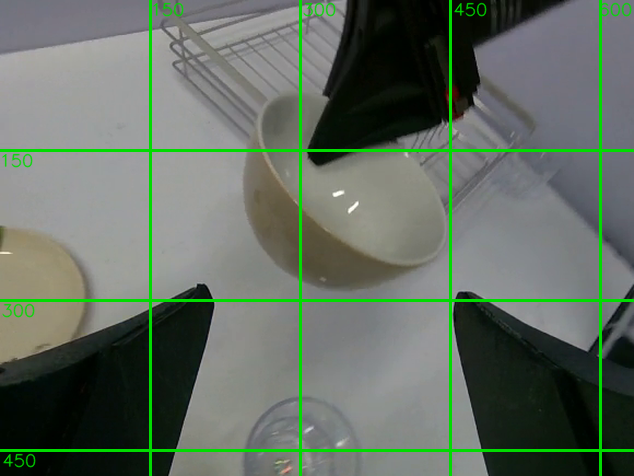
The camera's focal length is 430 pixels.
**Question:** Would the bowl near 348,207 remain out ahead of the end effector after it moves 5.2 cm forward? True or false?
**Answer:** True

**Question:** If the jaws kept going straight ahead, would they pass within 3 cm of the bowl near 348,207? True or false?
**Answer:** False

